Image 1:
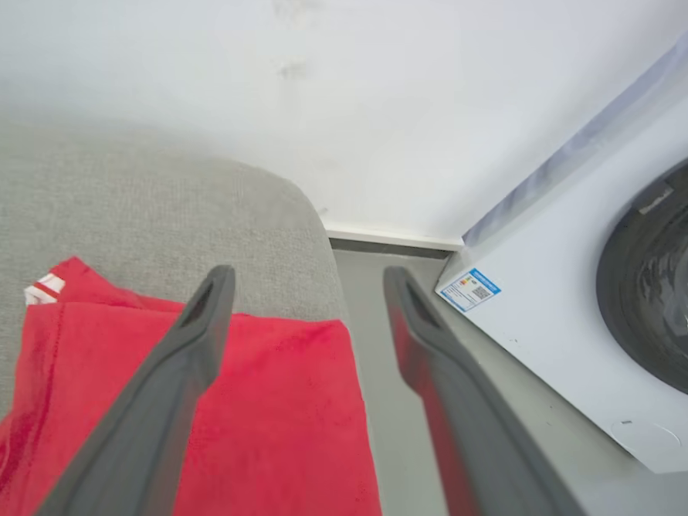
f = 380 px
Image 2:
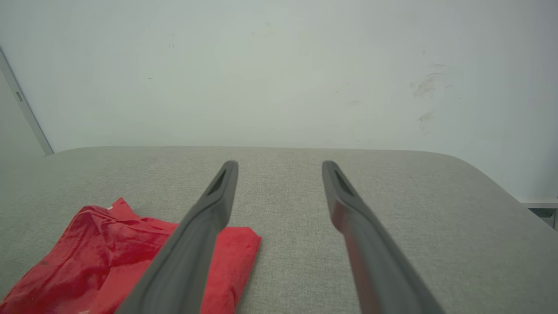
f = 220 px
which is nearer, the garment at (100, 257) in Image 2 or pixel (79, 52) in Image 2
the garment at (100, 257) in Image 2
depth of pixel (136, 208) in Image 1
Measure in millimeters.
305 millimetres
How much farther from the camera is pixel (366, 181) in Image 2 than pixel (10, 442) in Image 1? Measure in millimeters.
197 millimetres
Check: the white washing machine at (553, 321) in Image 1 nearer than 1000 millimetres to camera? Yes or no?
yes
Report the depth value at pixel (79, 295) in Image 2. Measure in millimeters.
189 millimetres
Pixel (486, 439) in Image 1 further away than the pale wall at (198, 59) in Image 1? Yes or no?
no
